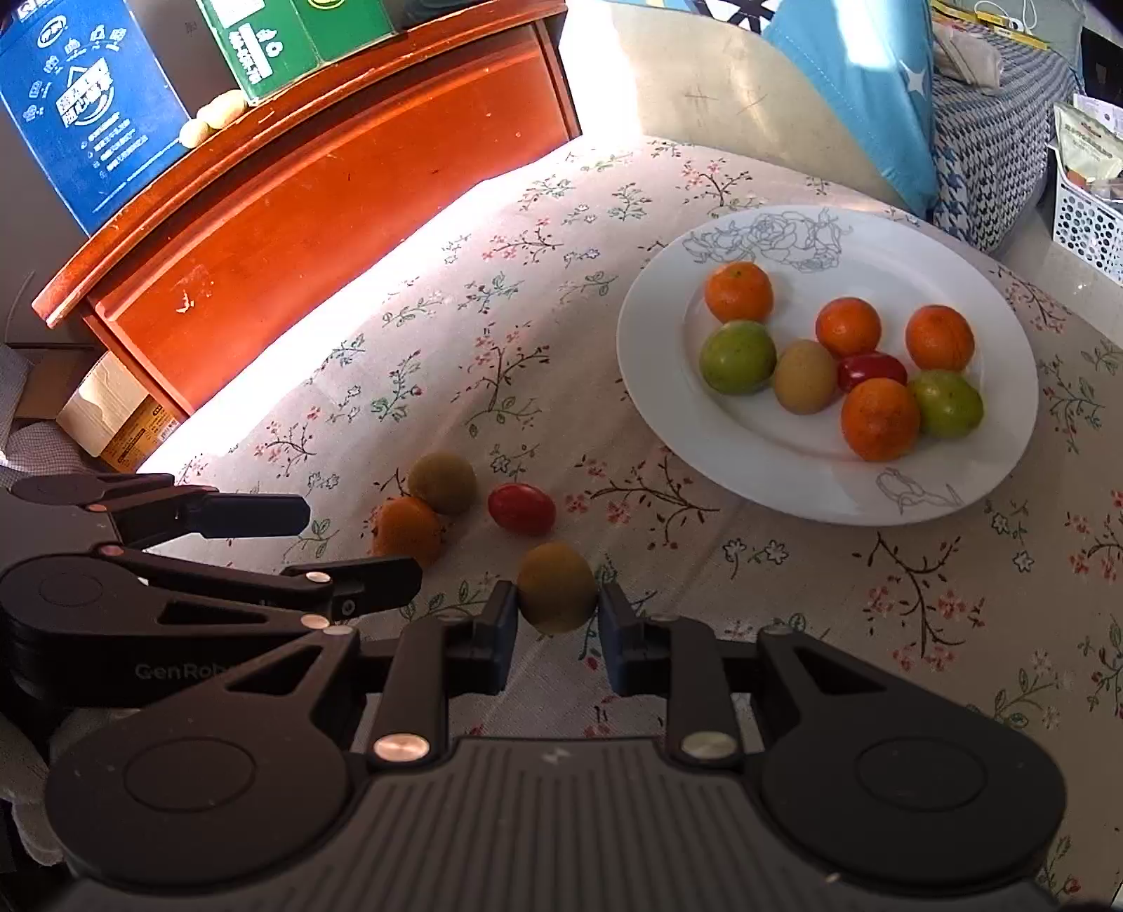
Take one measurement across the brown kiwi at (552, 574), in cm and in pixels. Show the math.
Real size ~ 2.6 cm
Endpoints: (545, 543), (567, 631)
Size in pixels = sqrt((567 - 545)**2 + (631 - 543)**2) = 91 px
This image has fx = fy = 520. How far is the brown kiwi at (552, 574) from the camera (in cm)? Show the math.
Distance from the camera = focal length * real size / size in pixels = 520 * 2.6 / 91 = 14.9 cm
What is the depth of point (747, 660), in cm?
8.4
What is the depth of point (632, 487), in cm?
20.8
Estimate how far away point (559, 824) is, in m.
0.045
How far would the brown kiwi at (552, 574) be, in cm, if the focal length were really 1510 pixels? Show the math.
Distance from the camera = focal length * real size / size in pixels = 1510 * 2.6 / 91 = 43.1 cm
